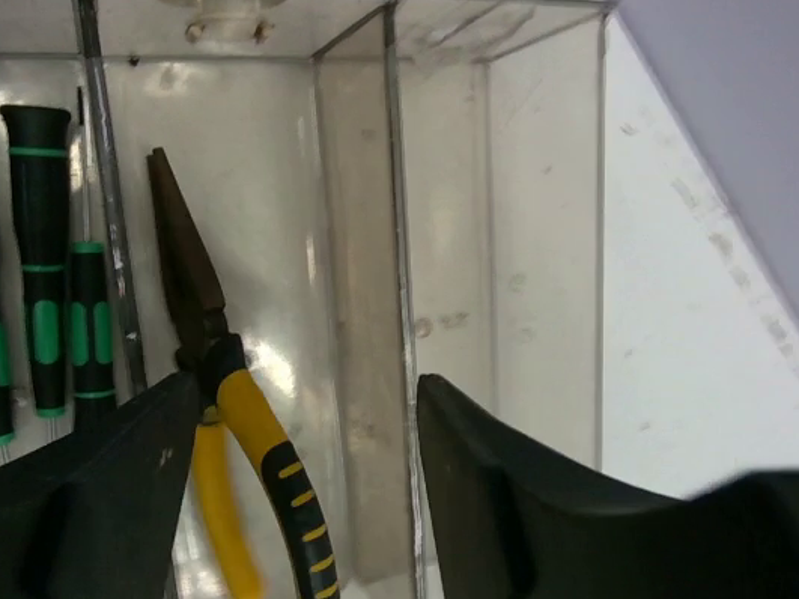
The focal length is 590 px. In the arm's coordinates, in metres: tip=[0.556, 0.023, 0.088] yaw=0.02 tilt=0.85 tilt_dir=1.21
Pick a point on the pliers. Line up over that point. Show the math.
Pliers: pixel (211, 349)
Going straight down, the gripper lands at: (252, 354)
Error right in the image: about -0.013 m
Error up in the image: about 0.002 m
Image right, in the arm's axes = (cos(yaw), sin(yaw)) = (cos(0.02), sin(0.02)) = (1.000, 0.020)
Image up, in the arm's axes = (-sin(yaw), cos(yaw)) = (-0.020, 1.000)
Move = error right * image right + error up * image up = -0.013 * (1.000, 0.020) + 0.002 * (-0.020, 1.000) = (-0.013, 0.002) m
New position = tip + move = (0.556, 0.023) + (-0.013, 0.002) = (0.543, 0.025) m
Distance to move = sqrt((-0.013)^2 + 0.002^2) = 0.013 m
Already lined up (within 0.02 m)? 0.013 < 0.02, so yes
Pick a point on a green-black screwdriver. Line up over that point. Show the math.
Green-black screwdriver: pixel (38, 128)
Going straight down, the gripper lands at: (252, 354)
Error right in the image: about -0.062 m
Error up in the image: about 0.071 m
Image right, in the arm's axes = (cos(yaw), sin(yaw)) = (cos(0.02), sin(0.02)) = (1.000, 0.020)
Image up, in the arm's axes = (-sin(yaw), cos(yaw)) = (-0.020, 1.000)
Move = error right * image right + error up * image up = -0.062 * (1.000, 0.020) + 0.071 * (-0.020, 1.000) = (-0.063, 0.070) m
New position = tip + move = (0.556, 0.023) + (-0.063, 0.070) = (0.493, 0.093) m
Distance to move = sqrt((-0.063)^2 + 0.070^2) = 0.094 m
Already lined up (within 0.02 m)? 0.094 >= 0.02, so no
